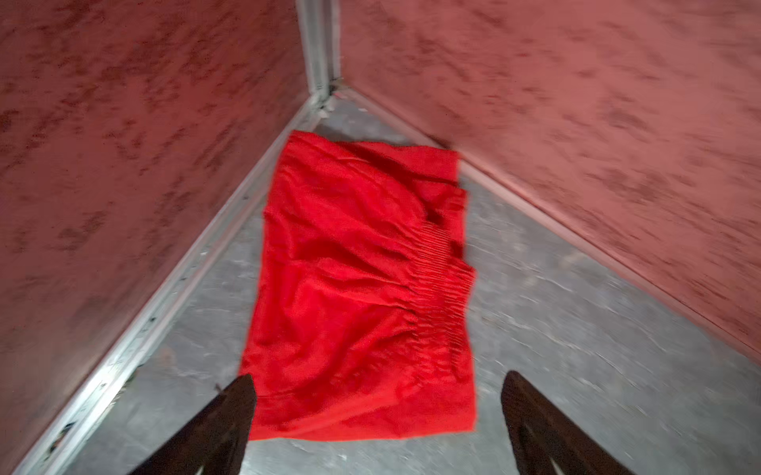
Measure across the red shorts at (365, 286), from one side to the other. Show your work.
Physical span ~ 26.0 cm
Edges: (259, 286), (471, 286)
Span in the image = 471 - 259 = 212 px
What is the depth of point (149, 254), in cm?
32.5
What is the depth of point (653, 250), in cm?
37.9
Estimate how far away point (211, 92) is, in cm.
28.3
